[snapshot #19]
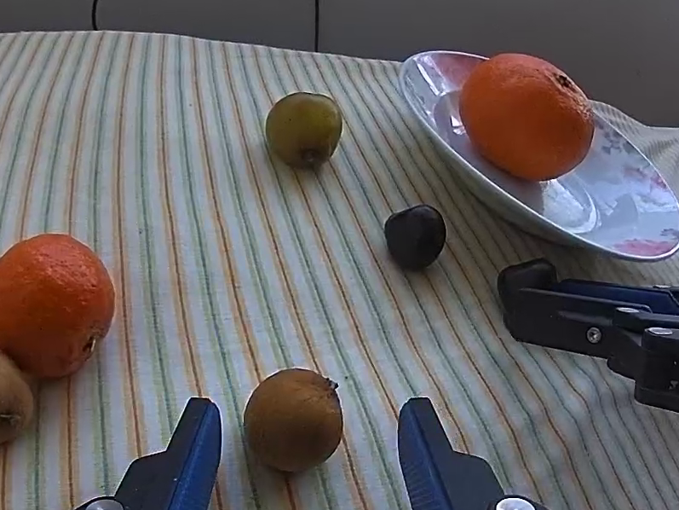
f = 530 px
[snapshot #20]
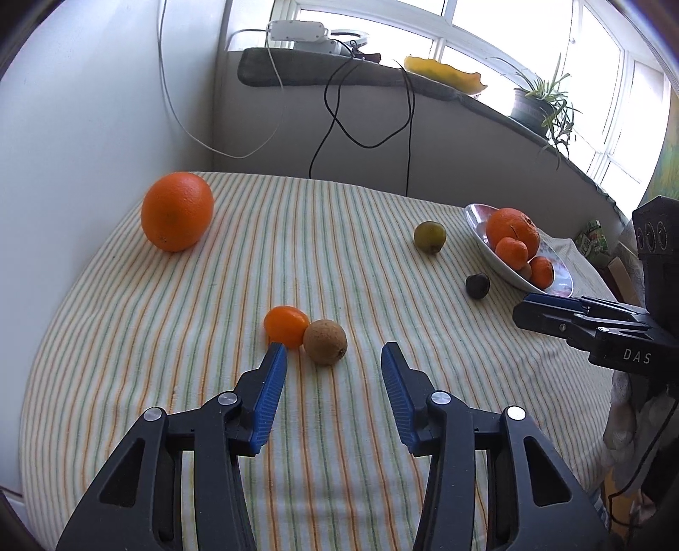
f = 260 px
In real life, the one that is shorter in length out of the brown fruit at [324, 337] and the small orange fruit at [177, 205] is the brown fruit.
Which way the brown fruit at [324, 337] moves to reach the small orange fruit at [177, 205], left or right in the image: left.
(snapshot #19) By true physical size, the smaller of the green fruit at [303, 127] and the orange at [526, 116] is the green fruit.
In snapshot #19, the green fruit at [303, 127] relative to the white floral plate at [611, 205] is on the left.
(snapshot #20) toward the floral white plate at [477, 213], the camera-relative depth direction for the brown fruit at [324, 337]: farther
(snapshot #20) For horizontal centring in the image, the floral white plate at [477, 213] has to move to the left.
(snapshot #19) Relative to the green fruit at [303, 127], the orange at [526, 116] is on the right in the image.
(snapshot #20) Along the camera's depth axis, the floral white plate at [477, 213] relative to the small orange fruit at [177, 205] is farther.
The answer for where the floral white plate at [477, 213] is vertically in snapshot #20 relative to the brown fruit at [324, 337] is up.
